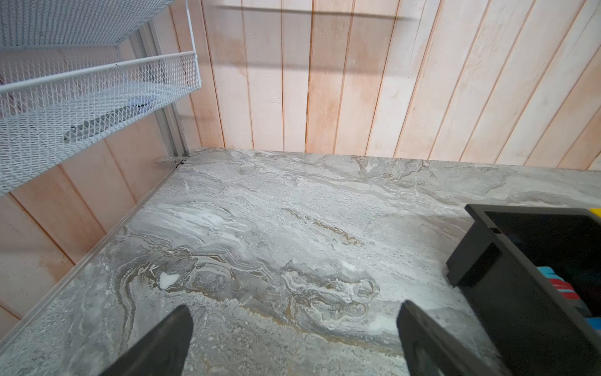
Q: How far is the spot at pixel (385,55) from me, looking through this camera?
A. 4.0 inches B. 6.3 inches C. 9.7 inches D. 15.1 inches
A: D. 15.1 inches
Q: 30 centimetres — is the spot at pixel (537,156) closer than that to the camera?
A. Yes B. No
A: B. No
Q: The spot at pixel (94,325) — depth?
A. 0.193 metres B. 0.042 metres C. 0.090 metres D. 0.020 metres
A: A. 0.193 metres
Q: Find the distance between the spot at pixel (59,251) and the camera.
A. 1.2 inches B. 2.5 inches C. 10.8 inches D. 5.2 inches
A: C. 10.8 inches
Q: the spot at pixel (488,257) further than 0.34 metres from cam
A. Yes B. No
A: B. No
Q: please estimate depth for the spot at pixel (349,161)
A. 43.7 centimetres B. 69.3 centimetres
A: A. 43.7 centimetres
